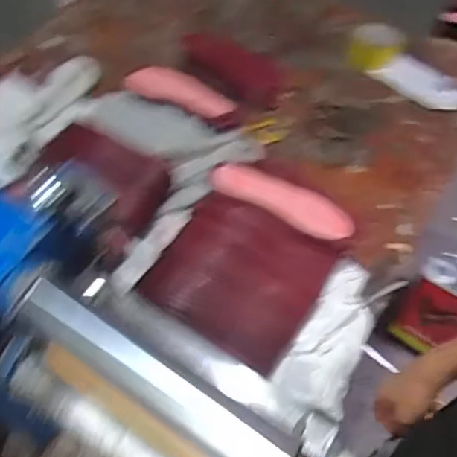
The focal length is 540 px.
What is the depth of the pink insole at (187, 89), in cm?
101.4
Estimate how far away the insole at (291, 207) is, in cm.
79.7
